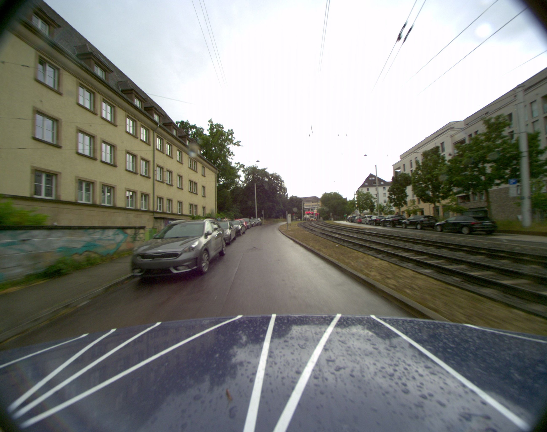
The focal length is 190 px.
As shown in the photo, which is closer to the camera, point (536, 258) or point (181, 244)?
point (181, 244)

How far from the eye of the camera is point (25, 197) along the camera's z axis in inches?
459

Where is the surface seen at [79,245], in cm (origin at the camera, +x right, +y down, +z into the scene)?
(-594, 83, 585)

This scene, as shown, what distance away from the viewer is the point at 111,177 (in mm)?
17214

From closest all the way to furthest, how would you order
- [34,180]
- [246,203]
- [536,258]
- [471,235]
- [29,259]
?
1. [29,259]
2. [536,258]
3. [34,180]
4. [471,235]
5. [246,203]

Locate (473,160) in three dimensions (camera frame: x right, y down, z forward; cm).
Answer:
(1640, -477, 1586)

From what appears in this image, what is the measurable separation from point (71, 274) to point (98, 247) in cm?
120

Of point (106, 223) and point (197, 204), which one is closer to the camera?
point (106, 223)

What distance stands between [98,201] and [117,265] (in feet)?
44.0

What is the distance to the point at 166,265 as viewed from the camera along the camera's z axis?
463 cm

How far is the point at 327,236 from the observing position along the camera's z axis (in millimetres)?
13824

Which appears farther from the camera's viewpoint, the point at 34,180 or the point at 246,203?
the point at 246,203

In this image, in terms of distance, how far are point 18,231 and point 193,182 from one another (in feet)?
93.6

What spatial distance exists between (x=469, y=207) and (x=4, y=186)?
6060 centimetres

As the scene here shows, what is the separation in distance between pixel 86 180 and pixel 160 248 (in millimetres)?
15996

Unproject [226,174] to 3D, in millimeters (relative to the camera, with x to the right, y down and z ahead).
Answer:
(-11515, -10335, 45799)

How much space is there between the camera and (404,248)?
29.8ft

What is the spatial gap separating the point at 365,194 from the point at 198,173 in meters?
41.2

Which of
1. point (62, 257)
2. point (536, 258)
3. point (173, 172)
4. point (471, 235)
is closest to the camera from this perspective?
point (62, 257)

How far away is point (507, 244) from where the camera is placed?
1015 centimetres

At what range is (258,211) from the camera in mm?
60608

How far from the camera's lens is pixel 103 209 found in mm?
16332

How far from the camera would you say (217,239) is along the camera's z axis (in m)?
7.27
